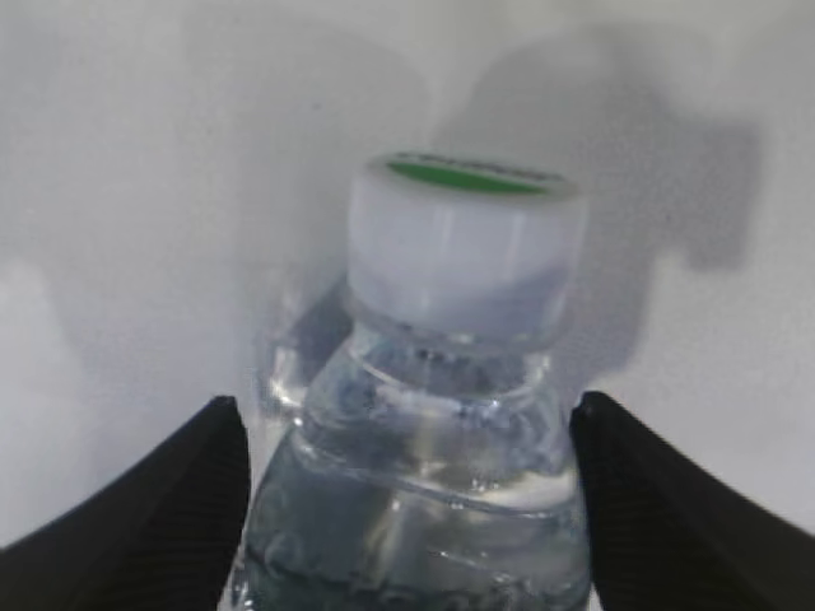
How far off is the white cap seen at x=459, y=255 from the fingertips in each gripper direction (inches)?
right 0.4 inches, up 1.4 inches, back 0.2 inches
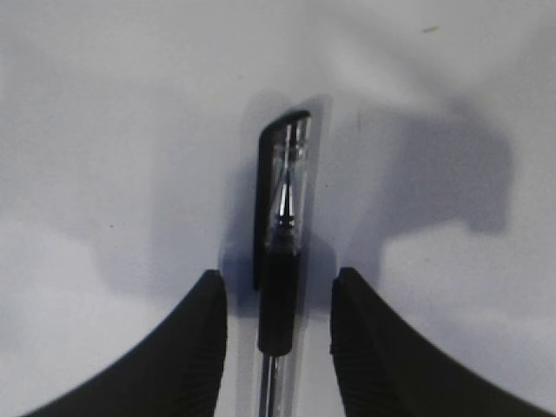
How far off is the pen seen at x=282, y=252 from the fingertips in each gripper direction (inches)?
right 0.1 inches, up 0.4 inches, back 0.0 inches
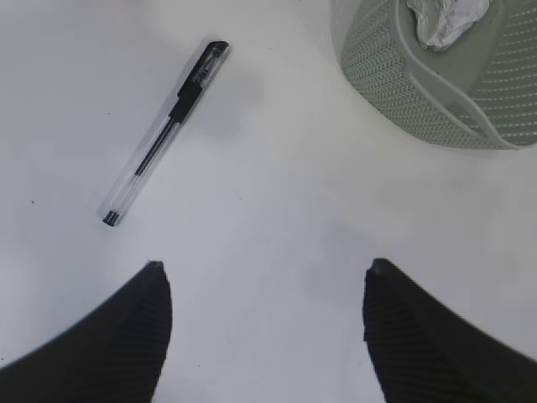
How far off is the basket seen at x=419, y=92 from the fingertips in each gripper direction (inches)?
right 4.1 inches, up 0.7 inches, forward 6.6 inches
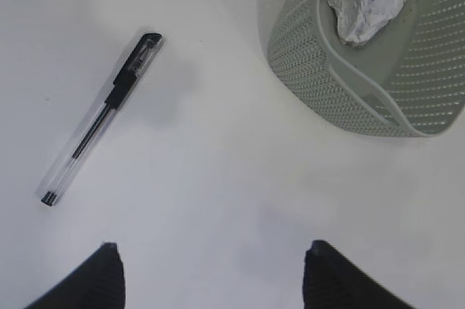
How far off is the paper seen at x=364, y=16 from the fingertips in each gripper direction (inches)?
right 5.5 inches, up 2.3 inches, forward 10.5 inches
